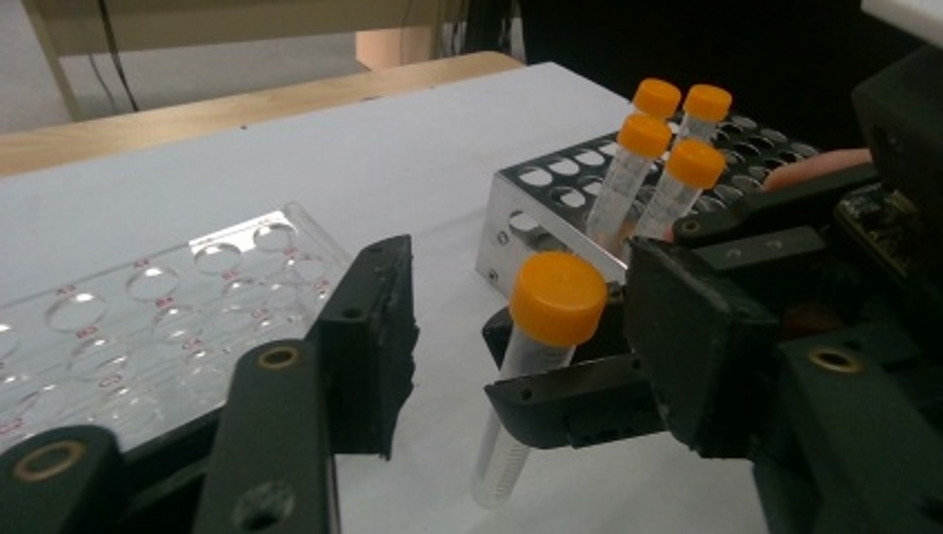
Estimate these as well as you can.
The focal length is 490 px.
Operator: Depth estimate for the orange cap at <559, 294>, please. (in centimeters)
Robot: Approx. 10.7 centimeters.
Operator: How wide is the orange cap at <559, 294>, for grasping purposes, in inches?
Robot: Approx. 0.8 inches.
